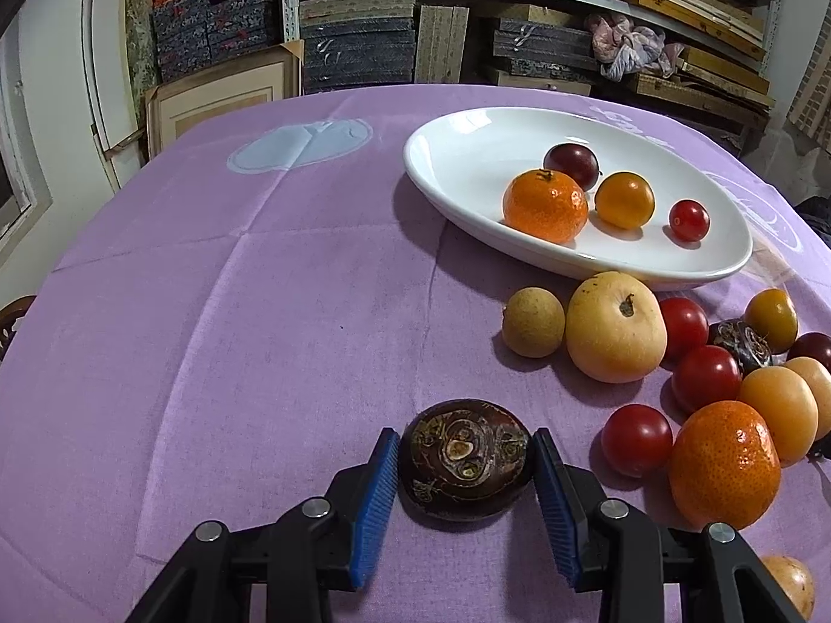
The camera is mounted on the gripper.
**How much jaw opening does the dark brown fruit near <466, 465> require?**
About 41mm.

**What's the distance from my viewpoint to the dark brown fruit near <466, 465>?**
104mm.

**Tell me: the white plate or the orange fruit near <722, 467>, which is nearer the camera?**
The orange fruit is in front.

